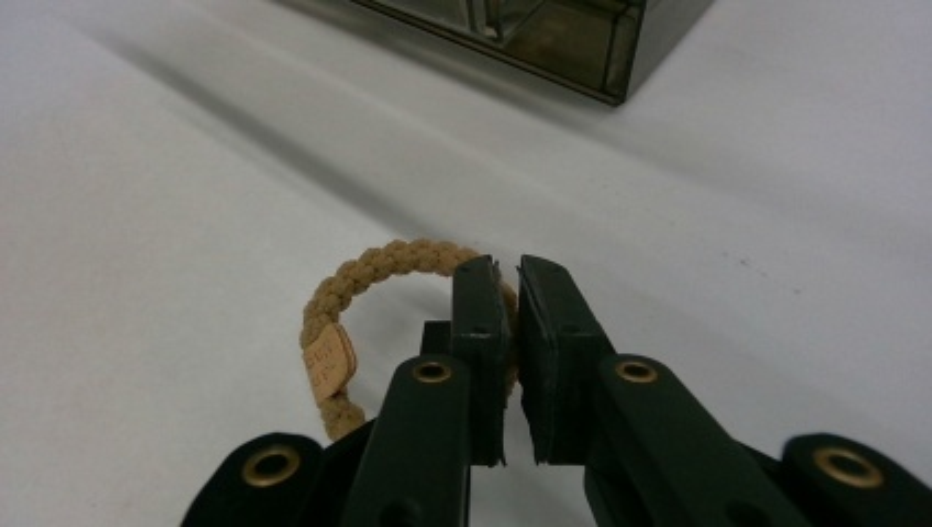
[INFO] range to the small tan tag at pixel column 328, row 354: 97 mm.
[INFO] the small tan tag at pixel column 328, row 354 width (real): 11 mm.
